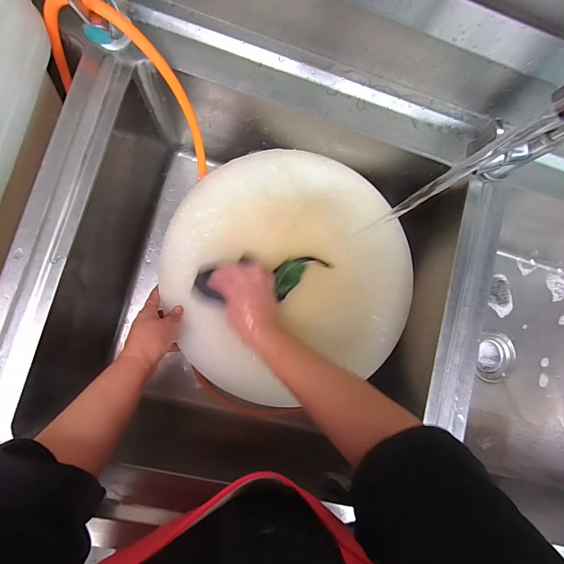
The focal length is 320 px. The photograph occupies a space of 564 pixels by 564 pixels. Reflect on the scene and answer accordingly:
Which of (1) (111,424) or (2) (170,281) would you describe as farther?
(2) (170,281)

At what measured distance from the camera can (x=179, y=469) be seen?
0.564m

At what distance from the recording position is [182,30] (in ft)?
1.395

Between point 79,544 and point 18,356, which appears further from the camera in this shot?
point 18,356

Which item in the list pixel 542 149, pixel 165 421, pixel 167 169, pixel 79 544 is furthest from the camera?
pixel 167 169

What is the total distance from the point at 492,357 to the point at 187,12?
0.888 m

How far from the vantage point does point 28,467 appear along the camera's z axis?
0.267 m

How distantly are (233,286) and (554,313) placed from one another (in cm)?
78.9

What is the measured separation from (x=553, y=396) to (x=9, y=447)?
1003 millimetres

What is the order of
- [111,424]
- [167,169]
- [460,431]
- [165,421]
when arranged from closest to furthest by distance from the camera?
[111,424] < [460,431] < [165,421] < [167,169]

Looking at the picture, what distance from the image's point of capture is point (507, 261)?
75.8 cm

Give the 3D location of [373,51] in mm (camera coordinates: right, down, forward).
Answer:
(122, -307, 424)

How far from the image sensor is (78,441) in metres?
0.313

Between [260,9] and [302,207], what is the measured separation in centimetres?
26.3

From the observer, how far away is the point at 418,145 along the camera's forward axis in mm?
472

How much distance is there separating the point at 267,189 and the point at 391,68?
24.0cm

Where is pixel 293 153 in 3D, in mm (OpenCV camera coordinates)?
(20, -220, 546)

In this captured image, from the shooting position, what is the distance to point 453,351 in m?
0.454

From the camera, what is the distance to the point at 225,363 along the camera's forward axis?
0.505 metres

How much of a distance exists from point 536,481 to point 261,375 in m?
0.703

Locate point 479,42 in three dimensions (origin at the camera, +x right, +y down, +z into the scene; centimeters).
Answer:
(23.1, -28.1, 37.4)

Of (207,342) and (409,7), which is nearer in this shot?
(409,7)

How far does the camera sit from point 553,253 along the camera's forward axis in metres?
0.742
